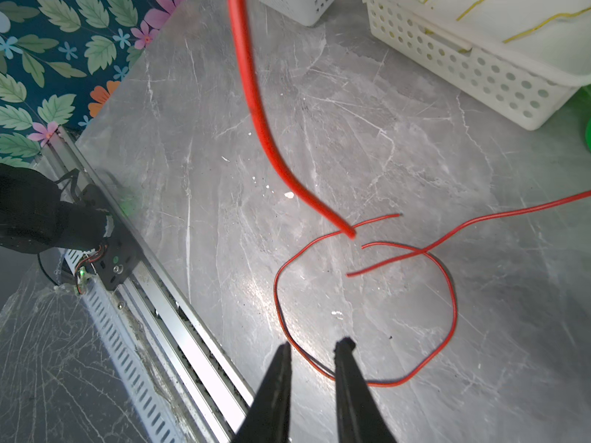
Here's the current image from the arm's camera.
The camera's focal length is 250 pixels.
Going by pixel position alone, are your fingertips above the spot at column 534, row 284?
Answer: No.
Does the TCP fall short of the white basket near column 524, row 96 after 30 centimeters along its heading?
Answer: No.
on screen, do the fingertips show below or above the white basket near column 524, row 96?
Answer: Below.
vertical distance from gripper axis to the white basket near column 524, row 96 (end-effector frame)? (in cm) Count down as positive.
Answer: -7.8
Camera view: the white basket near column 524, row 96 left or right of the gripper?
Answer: right
